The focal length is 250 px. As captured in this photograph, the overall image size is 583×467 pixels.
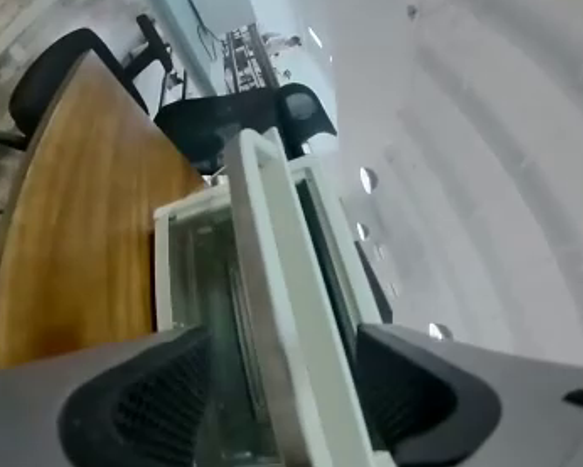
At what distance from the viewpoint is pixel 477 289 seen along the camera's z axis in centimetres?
403.7

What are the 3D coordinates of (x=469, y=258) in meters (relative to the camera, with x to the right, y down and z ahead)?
(3.209, 0.519, 4.114)

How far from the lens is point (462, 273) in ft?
14.44

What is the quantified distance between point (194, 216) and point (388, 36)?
4.71m

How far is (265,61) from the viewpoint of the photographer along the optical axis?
1.29m

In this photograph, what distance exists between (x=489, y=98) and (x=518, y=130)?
1.900 feet

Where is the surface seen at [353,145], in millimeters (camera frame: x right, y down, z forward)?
(1516, -2122, 5874)

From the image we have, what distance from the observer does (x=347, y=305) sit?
10.24 inches

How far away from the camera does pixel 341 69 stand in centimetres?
395.0

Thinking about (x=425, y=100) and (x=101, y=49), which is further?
(x=425, y=100)

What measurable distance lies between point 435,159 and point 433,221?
1344 millimetres

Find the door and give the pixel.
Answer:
(285, 332)

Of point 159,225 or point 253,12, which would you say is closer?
point 159,225

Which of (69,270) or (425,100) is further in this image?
(425,100)

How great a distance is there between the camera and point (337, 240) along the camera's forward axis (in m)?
0.28

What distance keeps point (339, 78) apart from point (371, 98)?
2.843ft

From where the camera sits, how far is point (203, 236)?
1.258ft

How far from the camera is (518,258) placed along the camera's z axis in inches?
116.82
